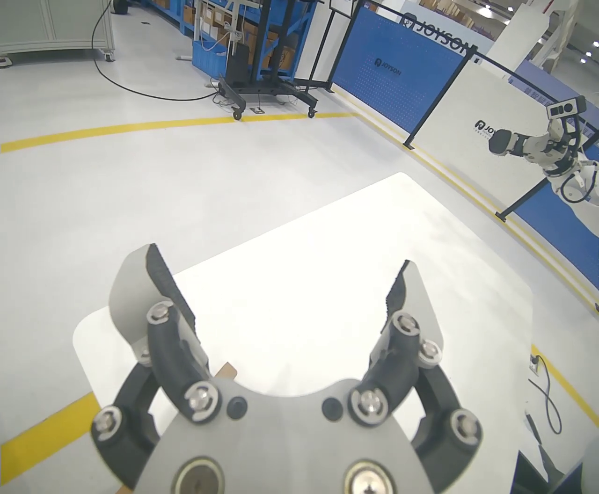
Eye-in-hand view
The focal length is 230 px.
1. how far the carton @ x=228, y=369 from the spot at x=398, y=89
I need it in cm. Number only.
367.3
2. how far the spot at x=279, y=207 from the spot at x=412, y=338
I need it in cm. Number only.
138.6
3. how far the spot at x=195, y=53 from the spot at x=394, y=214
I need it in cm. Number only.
303.4
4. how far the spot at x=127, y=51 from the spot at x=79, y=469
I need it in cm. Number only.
347.7
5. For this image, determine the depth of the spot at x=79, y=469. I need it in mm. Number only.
537
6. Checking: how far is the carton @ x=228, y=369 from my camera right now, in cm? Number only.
26.6
